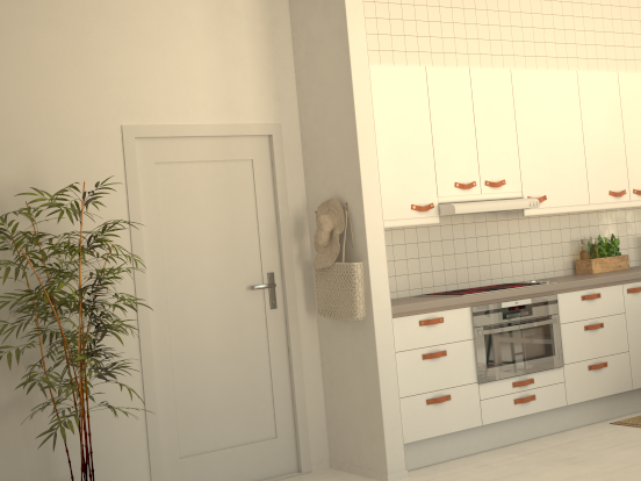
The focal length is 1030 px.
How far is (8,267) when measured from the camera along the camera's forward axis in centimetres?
481

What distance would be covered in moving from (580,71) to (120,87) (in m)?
3.13

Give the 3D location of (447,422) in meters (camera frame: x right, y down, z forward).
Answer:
(0.73, 1.04, 5.87)

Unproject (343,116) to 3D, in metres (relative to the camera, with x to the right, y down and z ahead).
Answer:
(0.13, -0.69, 5.70)

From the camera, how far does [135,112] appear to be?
5.61m

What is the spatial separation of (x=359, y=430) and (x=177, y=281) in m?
1.30

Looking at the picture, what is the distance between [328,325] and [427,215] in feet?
2.92

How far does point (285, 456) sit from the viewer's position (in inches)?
236

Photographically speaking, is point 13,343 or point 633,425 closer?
point 13,343

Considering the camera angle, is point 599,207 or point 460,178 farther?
point 599,207

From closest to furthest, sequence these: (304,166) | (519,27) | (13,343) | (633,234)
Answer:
1. (13,343)
2. (304,166)
3. (519,27)
4. (633,234)

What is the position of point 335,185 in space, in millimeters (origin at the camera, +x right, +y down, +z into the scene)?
(84, -312, 5827)

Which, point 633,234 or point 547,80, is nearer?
point 547,80

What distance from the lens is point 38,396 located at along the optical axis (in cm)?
529

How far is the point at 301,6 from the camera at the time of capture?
6.00 meters

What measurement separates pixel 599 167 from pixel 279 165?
7.63ft

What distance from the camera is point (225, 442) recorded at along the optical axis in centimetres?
582

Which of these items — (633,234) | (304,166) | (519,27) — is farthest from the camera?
(633,234)

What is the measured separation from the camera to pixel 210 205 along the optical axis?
584 centimetres

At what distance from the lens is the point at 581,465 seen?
547 cm

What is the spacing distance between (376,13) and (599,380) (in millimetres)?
2709

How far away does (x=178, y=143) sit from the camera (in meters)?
5.75

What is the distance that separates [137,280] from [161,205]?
44cm
